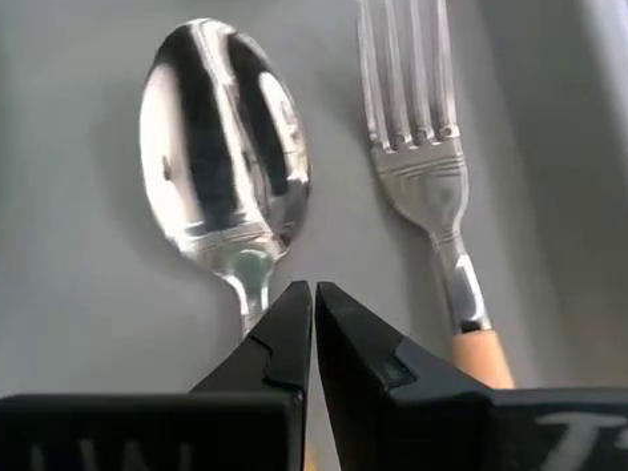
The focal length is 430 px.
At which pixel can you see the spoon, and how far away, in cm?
(217, 135), 10.8 cm

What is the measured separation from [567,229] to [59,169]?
0.460 feet

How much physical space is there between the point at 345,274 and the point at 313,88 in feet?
0.177

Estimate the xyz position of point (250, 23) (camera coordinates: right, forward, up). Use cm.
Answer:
(-1.9, 12.5, 6.3)

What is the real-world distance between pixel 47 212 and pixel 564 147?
0.141 m

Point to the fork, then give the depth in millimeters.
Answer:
(413, 121), 120 millimeters

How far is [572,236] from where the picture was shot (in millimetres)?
119

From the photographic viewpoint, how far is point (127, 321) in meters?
0.113

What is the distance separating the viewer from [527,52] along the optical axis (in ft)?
0.391

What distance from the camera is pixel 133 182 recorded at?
0.117m

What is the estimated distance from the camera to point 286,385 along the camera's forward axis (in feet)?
0.196

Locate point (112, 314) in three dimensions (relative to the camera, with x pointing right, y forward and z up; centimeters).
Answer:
(-5.5, 11.3, -2.1)

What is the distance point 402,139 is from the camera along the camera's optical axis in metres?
0.120

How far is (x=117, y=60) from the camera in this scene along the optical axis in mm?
121

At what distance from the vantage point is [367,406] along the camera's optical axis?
6.5 centimetres

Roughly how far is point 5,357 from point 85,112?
71mm
